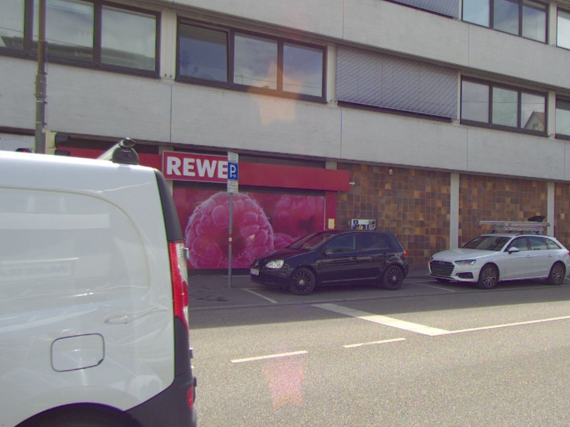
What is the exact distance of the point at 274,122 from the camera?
14.2 meters

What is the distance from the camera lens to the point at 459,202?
17855 millimetres

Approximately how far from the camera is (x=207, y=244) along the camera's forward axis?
8.15ft

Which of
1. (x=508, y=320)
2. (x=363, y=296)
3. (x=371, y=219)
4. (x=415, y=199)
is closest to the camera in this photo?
(x=508, y=320)

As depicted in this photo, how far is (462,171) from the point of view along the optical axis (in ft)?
59.1

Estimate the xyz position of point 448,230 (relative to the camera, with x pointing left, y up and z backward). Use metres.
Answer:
(-6.05, -0.60, -17.61)

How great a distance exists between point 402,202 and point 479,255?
4.63 meters

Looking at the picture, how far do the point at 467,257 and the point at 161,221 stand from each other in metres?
11.5

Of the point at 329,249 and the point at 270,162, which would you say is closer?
the point at 329,249

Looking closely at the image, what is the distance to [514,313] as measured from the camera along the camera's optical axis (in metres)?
8.26

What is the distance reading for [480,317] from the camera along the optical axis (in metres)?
7.99

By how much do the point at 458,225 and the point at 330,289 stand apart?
28.1ft

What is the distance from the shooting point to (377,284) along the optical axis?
39.8ft

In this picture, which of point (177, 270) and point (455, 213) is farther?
point (455, 213)

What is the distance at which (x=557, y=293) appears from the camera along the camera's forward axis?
442 inches

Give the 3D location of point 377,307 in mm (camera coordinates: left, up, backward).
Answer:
(-1780, -1749, -9173)

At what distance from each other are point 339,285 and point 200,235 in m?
9.60

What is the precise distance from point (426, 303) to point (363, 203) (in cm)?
689

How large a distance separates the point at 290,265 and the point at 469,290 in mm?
4560

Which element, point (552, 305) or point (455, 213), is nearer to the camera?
point (552, 305)

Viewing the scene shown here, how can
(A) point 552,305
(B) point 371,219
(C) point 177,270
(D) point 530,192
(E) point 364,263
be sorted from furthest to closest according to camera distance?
(D) point 530,192, (B) point 371,219, (E) point 364,263, (A) point 552,305, (C) point 177,270

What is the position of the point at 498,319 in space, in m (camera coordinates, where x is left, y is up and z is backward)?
(-3.55, -1.69, -7.87)

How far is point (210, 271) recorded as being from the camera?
246cm
